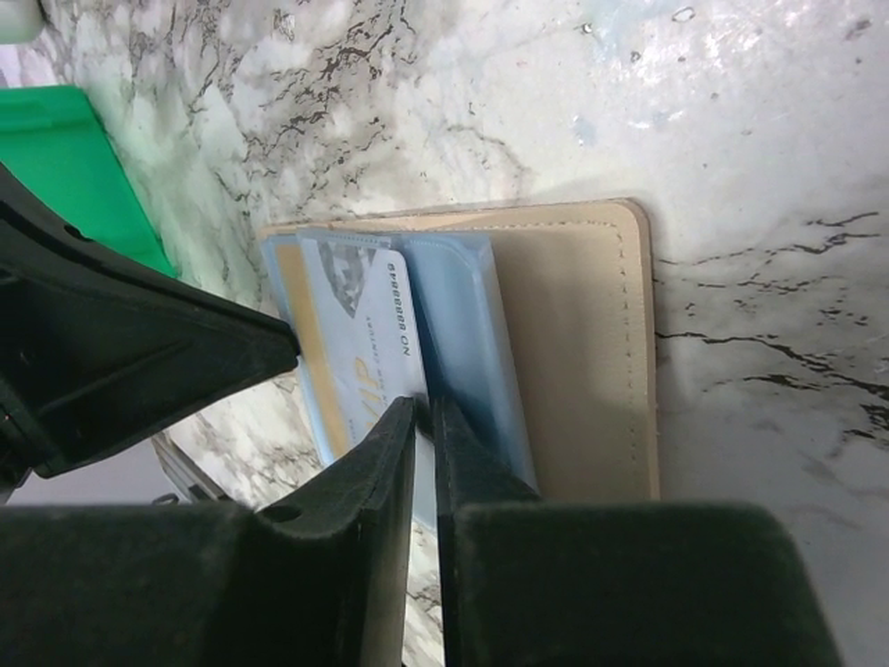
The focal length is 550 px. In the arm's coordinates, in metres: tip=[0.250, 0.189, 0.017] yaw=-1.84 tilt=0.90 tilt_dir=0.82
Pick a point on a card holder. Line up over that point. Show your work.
Card holder: at (572, 260)
Where the gripper would land: (447, 397)
Gap right in the image: about 0.039 m
Gap up in the image: about 0.052 m
Image right, in the arm's axes = (cos(yaw), sin(yaw)) = (cos(-1.84), sin(-1.84)) = (-0.266, -0.964)
Image up, in the arm's axes = (-sin(yaw), cos(yaw)) = (0.964, -0.266)
Move = gap right * image right + gap up * image up = 0.039 * (-0.266, -0.964) + 0.052 * (0.964, -0.266) = (0.040, -0.051) m
Goal = tip + move = (0.250, 0.189) + (0.040, -0.051) = (0.290, 0.138) m
Length of the move = sqrt(0.040^2 + (-0.051)^2) = 0.065 m
Lined up already (within 0.02 m)? 0.065 >= 0.02, so no
